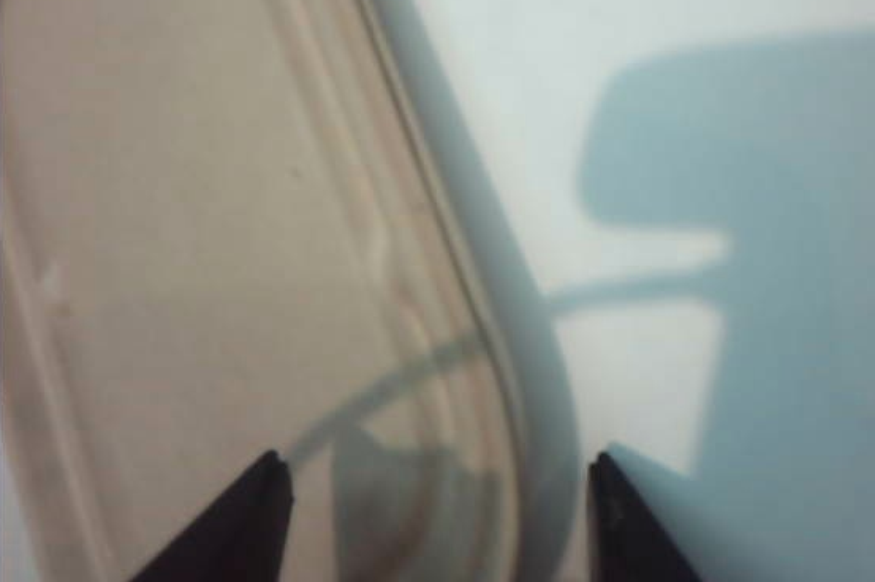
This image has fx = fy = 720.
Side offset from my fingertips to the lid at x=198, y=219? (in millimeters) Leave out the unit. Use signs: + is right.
-57

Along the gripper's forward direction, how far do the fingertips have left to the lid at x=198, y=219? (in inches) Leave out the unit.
2.5

